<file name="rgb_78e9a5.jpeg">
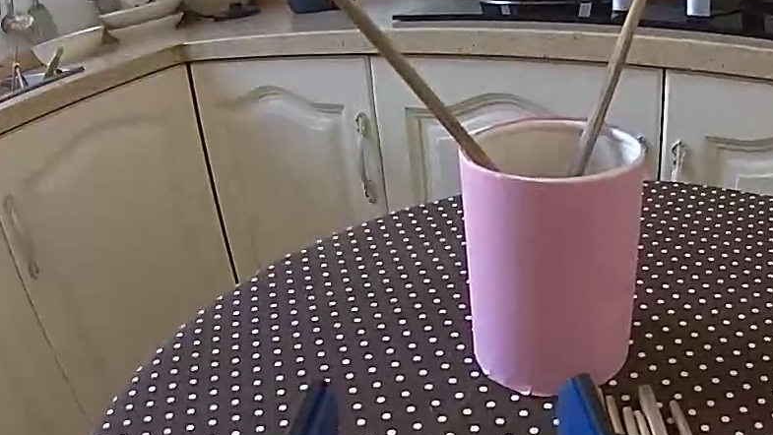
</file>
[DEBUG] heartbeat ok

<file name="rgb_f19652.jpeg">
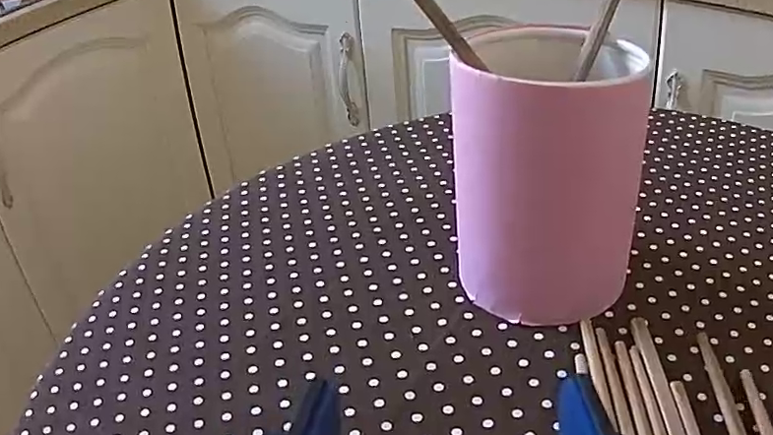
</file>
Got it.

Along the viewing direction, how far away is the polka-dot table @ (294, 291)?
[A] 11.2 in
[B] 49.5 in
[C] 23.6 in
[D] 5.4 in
[A]
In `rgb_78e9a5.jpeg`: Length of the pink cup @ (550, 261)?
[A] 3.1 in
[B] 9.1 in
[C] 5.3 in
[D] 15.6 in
[C]
